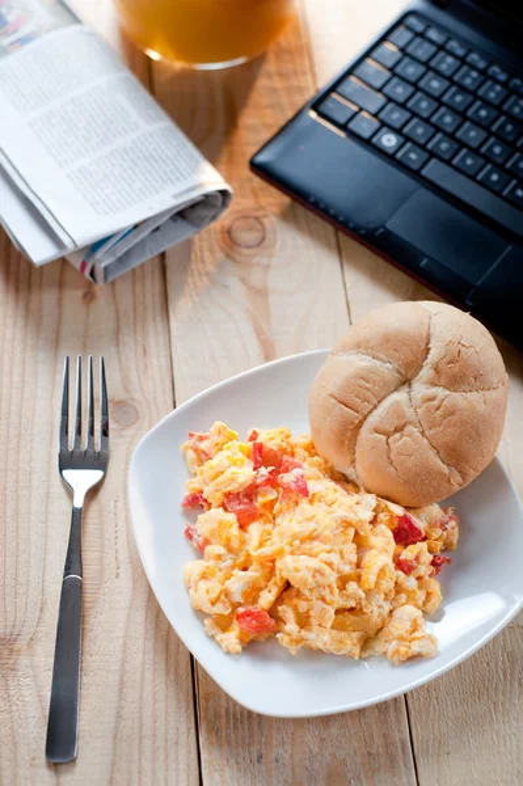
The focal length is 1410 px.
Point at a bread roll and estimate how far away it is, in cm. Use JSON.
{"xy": [412, 401], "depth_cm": 64.1}
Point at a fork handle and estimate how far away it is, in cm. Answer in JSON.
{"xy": [67, 655], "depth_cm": 64.8}
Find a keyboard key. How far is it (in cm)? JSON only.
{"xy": [361, 96], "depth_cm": 77.4}
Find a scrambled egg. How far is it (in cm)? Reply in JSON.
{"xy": [306, 552], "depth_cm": 63.9}
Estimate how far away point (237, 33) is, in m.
0.778
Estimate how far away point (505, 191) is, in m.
0.747
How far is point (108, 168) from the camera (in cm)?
76.5
